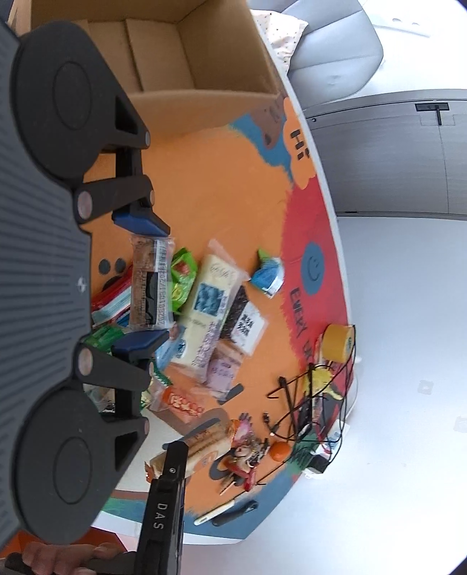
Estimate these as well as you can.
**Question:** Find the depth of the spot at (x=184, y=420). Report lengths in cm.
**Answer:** 29.6 cm

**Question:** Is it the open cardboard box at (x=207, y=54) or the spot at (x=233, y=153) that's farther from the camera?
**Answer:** the spot at (x=233, y=153)

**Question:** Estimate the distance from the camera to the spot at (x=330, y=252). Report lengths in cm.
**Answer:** 52.2 cm

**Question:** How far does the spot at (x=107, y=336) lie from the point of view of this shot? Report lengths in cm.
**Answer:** 18.9 cm

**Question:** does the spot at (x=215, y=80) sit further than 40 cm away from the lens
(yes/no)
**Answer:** no

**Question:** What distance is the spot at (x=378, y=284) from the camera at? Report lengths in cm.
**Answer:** 119.4 cm

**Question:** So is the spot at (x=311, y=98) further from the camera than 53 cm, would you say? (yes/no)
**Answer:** yes

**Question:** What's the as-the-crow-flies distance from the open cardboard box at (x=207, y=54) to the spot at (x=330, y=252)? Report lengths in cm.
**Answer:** 43.2 cm

